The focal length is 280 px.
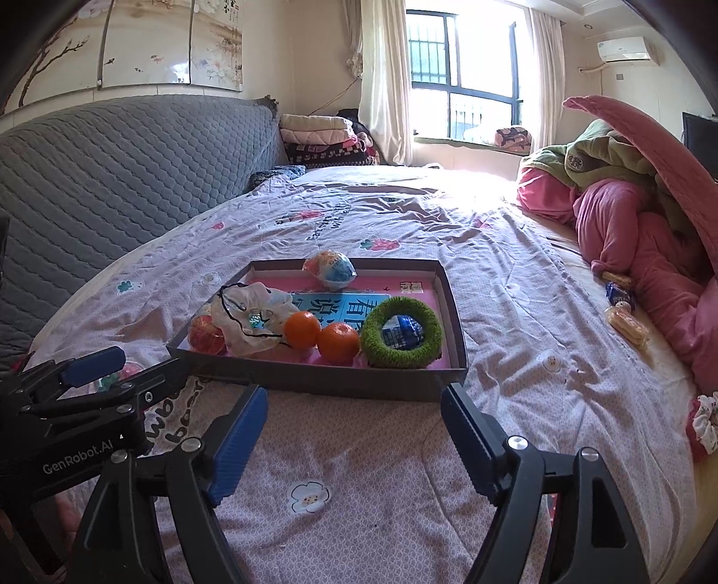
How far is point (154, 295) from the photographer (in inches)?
15.37

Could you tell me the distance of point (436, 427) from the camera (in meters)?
0.202

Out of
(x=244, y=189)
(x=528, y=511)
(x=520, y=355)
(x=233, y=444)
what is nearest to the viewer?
(x=528, y=511)

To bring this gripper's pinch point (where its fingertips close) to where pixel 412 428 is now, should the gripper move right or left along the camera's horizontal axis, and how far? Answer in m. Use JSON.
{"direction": "right", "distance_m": 0.043}

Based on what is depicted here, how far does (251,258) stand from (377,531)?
1.588 ft

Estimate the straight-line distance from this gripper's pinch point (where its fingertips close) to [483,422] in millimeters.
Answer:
63

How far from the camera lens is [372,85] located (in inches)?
75.37

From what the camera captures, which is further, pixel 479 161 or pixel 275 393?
pixel 479 161

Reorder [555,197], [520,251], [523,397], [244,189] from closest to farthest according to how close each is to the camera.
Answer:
[523,397]
[520,251]
[555,197]
[244,189]

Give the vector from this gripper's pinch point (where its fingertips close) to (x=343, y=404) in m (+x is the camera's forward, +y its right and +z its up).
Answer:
(0.098, -0.013, -0.040)

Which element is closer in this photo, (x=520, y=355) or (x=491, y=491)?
(x=491, y=491)

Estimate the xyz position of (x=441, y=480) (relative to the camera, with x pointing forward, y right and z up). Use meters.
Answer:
(0.164, 0.061, -0.117)

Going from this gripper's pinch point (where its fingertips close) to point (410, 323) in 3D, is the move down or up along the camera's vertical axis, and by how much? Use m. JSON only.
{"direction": "up", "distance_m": 0.028}

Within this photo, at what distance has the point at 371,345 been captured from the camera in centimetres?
22.3

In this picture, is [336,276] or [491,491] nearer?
[491,491]

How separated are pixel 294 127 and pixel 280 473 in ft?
6.777

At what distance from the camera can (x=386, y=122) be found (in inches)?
83.91

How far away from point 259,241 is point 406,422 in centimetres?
49.5

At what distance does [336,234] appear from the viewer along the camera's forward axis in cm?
56.9

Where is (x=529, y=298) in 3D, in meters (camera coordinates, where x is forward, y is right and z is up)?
(0.358, 0.262, 0.025)

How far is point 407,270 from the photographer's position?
401 millimetres

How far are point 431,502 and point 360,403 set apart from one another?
10.4 cm

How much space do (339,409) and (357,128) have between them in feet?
7.459

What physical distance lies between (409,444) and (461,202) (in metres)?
0.768

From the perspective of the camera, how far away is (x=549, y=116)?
1718 mm

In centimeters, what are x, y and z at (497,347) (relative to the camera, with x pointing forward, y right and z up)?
(27.1, 15.4, -3.6)

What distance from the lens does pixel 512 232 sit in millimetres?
559
